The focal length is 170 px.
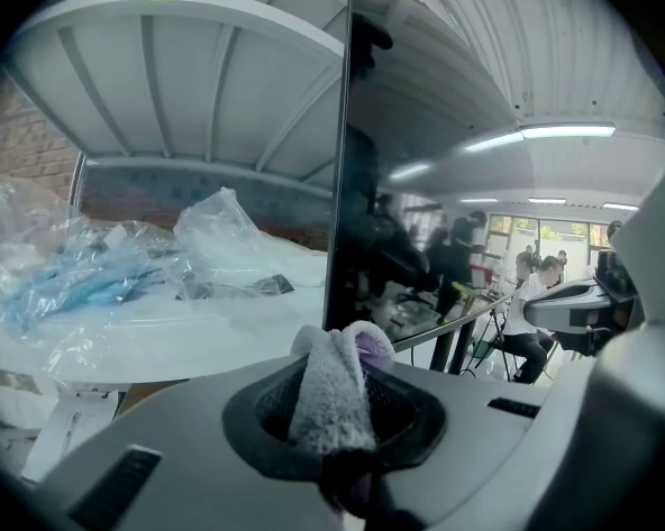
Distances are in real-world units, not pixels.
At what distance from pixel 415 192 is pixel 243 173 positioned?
692 millimetres

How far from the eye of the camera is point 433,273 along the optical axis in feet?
0.523

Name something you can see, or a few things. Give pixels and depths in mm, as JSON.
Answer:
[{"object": "cloth", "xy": [334, 390], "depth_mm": 62}]

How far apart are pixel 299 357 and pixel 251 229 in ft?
0.647

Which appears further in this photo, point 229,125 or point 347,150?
point 229,125

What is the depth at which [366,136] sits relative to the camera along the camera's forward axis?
101mm

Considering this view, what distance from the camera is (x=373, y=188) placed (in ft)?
0.364

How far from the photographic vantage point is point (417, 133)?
0.393 feet

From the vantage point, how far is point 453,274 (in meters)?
0.180

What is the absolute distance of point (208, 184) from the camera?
528mm

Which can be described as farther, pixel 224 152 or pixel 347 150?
pixel 224 152

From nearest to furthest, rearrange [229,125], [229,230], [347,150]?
[347,150] → [229,230] → [229,125]

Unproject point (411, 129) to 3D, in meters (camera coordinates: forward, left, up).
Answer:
(0.117, -0.068, 0.117)

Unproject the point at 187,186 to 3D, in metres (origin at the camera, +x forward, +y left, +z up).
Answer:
(0.486, 0.540, 0.300)

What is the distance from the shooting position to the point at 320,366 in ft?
0.240

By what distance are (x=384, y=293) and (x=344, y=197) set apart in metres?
0.081

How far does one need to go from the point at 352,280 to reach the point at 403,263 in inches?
2.04

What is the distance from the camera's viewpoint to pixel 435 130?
129 millimetres
